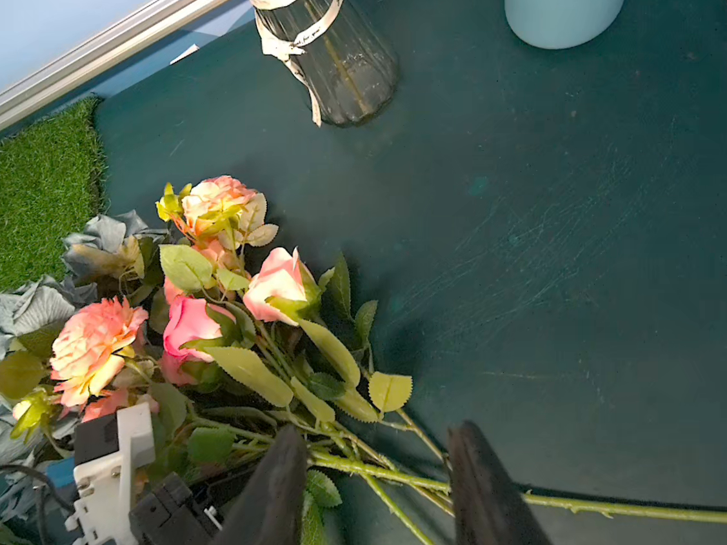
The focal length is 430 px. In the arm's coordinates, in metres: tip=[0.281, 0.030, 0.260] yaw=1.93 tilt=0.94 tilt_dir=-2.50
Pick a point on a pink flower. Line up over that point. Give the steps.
Pink flower: pixel (104, 327)
Going straight down, the gripper lands at: (501, 437)
Offset right in the image ≈ -0.274 m
Offset up in the image ≈ 0.068 m
Image right, in the arm's axes = (cos(yaw), sin(yaw)) = (cos(1.93), sin(1.93)) = (-0.352, 0.936)
Image up, in the arm's axes = (-sin(yaw), cos(yaw)) = (-0.936, -0.352)
Move = offset right × image right + offset up × image up = -0.274 × (-0.352, 0.936) + 0.068 × (-0.936, -0.352) = (0.033, -0.280) m
Target = tip + move = (0.281, 0.030) + (0.033, -0.280) = (0.314, -0.250) m
Length of the move = √(0.033² + (-0.280)²) = 0.282 m
Already lined up (within 0.02 m)? 0.282 ≥ 0.02, so no
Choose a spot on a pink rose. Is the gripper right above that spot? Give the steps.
Pink rose: pixel (285, 282)
Going straight down, the gripper lands at: (501, 437)
Offset right in the image ≈ -0.160 m
Offset up in the image ≈ 0.108 m
Image right, in the arm's axes = (cos(yaw), sin(yaw)) = (cos(1.93), sin(1.93)) = (-0.352, 0.936)
Image up, in the arm's axes = (-sin(yaw), cos(yaw)) = (-0.936, -0.352)
Move = offset right × image right + offset up × image up = -0.160 × (-0.352, 0.936) + 0.108 × (-0.936, -0.352) = (-0.045, -0.188) m
Target = tip + move = (0.281, 0.030) + (-0.045, -0.188) = (0.236, -0.158) m
Length of the move = √((-0.045)² + (-0.188)²) = 0.193 m
Lined up (within 0.02 m)? 0.193 ≥ 0.02, so no
